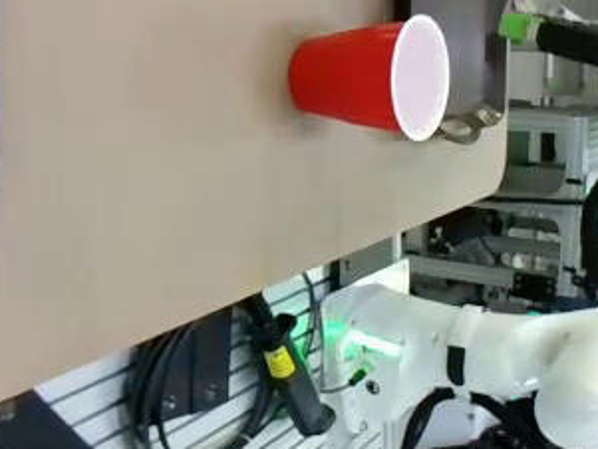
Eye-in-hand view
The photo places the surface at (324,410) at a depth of eighty-three centimetres.
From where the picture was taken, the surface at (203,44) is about fifty-four centimetres away.
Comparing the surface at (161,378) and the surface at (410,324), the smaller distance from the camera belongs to the surface at (161,378).
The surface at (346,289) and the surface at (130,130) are forty-eight centimetres apart.
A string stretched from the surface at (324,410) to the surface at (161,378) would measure twenty-four centimetres.
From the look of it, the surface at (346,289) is ninety-one centimetres from the camera.
